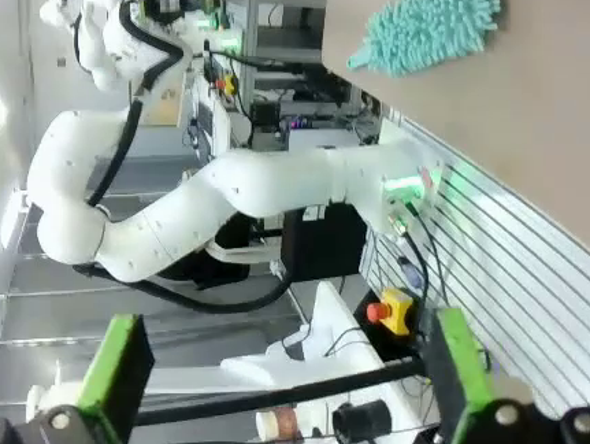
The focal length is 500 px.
| sensor-to-duster @ (429, 22) distance | 2.0 ft |
| sensor-to-surface at (423, 162) distance | 3.1 ft |
| sensor-to-surface at (10, 204) distance | 12.3 ft |
| sensor-to-surface at (236, 424) distance | 8.1 ft |
